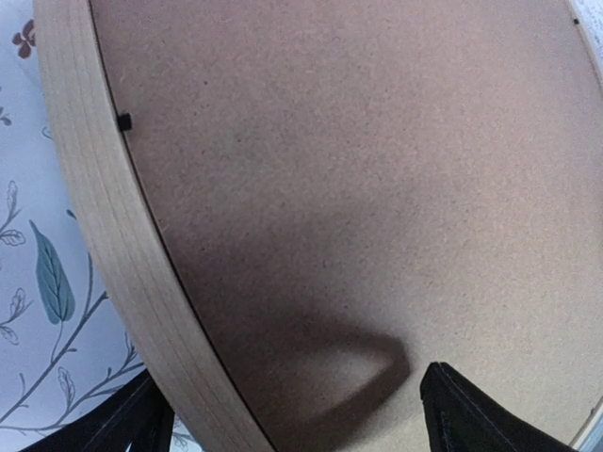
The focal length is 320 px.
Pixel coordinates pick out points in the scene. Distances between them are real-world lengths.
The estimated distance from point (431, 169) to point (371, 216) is 1.2 inches.
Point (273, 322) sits 3.5 inches from the camera.
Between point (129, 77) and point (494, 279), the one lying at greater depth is point (494, 279).
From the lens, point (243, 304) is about 3.4 inches away.
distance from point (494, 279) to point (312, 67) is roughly 4.2 inches
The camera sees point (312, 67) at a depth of 3.7 inches.
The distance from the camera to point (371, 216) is 3.9 inches.
